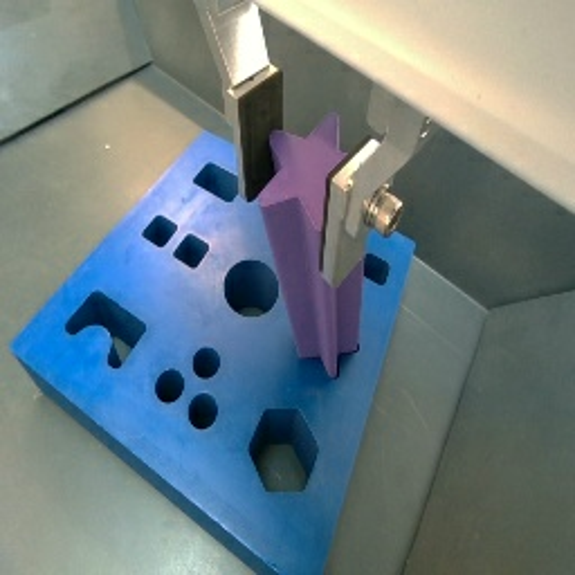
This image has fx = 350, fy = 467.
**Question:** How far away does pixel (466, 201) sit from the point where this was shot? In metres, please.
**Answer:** 0.33 metres.

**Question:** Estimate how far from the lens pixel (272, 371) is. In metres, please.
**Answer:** 0.24 metres.

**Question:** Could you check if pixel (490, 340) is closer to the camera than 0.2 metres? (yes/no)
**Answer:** No.

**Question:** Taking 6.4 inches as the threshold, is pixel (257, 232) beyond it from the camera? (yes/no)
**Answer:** Yes.

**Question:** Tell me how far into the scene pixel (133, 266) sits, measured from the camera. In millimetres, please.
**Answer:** 274 millimetres.

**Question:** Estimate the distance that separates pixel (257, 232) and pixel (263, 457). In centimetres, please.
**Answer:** 14 centimetres.

